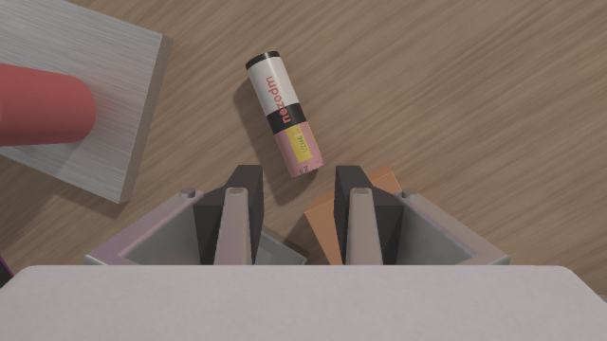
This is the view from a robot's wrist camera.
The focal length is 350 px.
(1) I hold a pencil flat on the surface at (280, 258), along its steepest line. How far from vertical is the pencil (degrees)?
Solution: 90°.
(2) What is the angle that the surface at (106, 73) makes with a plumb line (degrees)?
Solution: 90°.
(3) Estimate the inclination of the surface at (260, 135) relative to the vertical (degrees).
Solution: 90°.
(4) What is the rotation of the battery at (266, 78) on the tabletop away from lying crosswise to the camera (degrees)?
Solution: 67°.
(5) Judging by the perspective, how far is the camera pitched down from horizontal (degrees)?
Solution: 78°.
